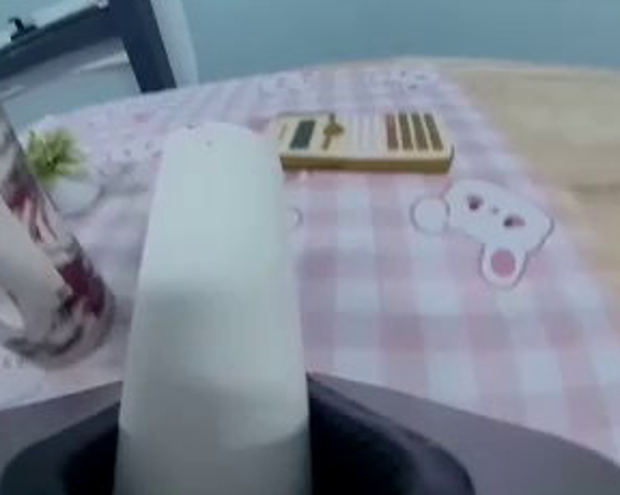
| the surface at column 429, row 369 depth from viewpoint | 14.2 cm |
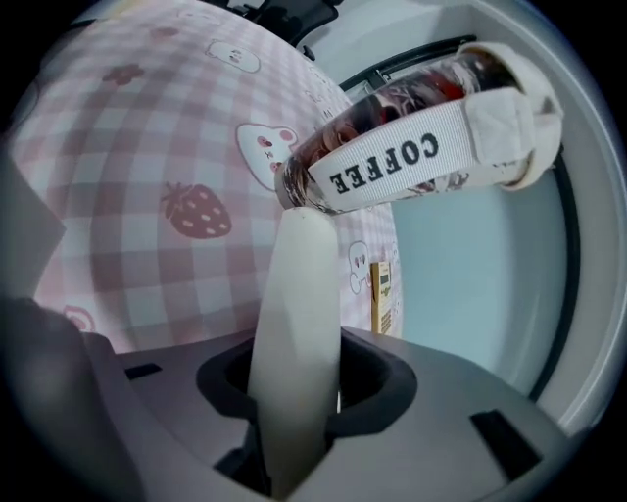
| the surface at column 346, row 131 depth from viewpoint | 7.9 cm |
